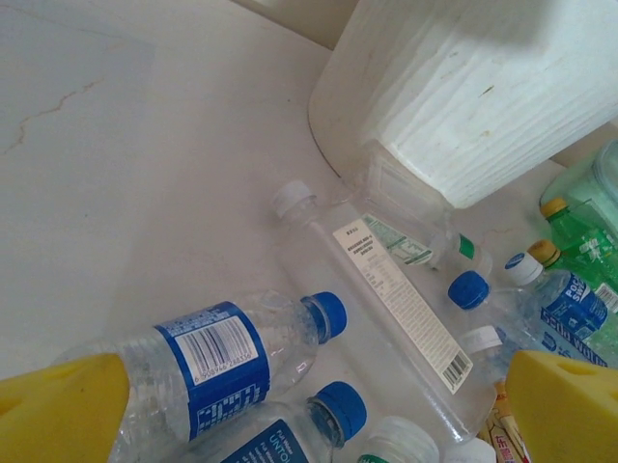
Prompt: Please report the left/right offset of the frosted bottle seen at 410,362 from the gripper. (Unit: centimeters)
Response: Right: 6.1 centimetres

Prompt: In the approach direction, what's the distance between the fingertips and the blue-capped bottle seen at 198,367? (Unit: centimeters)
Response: Around 5.6 centimetres

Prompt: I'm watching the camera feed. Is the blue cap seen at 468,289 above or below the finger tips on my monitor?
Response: Above

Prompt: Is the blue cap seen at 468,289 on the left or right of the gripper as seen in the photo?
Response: Right

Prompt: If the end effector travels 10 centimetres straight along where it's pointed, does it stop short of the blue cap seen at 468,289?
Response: Yes

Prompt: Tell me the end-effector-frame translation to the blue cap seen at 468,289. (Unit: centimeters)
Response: Right: 13.3 centimetres, then down: 11.4 centimetres, then forward: 20.2 centimetres

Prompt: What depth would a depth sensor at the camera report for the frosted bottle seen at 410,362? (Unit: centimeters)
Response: Around 23.6 centimetres

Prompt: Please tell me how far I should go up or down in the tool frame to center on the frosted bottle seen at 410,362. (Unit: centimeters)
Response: Down: 10.4 centimetres

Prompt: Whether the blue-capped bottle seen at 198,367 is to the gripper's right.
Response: No

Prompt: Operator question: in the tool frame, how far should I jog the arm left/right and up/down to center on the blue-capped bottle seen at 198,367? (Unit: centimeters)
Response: Left: 5.1 centimetres, then down: 5.5 centimetres

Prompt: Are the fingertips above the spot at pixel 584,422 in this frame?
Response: Yes

